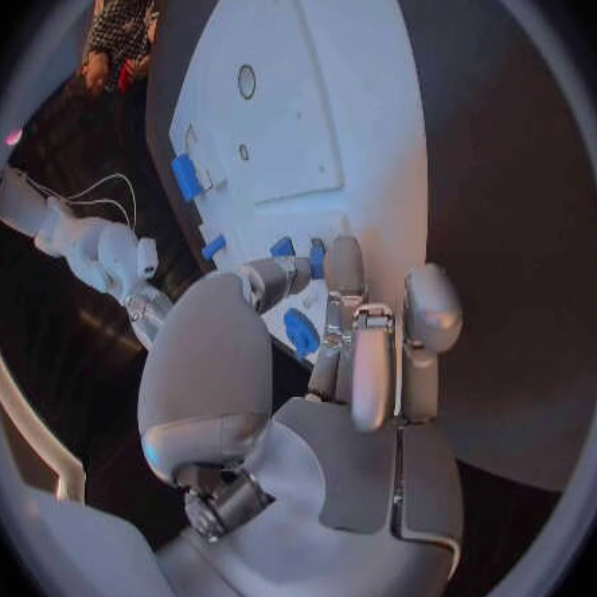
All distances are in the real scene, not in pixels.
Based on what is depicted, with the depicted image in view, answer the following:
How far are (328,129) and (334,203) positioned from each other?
0.133 ft

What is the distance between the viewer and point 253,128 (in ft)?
0.39

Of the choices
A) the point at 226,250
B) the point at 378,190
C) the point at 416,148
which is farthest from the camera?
the point at 226,250

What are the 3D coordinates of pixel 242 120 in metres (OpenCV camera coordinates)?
(-0.047, -0.119, 0.120)

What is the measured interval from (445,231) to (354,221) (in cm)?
5.9

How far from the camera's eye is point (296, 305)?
238 millimetres

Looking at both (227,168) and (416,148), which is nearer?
(416,148)

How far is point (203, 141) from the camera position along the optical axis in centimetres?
16.1

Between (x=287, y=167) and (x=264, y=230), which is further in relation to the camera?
(x=264, y=230)

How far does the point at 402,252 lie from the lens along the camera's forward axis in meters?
0.10

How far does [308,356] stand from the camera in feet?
1.02

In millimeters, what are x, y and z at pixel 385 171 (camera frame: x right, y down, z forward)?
(48, -57, 85)

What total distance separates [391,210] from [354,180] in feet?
0.09

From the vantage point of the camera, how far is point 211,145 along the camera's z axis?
16.5 cm

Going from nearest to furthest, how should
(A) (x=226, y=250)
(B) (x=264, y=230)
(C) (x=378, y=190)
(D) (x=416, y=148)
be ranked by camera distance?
(D) (x=416, y=148), (C) (x=378, y=190), (B) (x=264, y=230), (A) (x=226, y=250)

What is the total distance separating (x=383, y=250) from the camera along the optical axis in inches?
4.38

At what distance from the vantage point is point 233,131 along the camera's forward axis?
13.4 centimetres

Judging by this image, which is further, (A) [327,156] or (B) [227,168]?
(B) [227,168]

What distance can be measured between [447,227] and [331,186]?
7.2cm

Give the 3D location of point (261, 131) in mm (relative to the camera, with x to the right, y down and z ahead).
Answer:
(-29, -102, 115)

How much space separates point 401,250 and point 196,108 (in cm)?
24.9

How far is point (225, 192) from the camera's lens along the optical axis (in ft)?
0.68

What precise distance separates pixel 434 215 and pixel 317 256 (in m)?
0.08
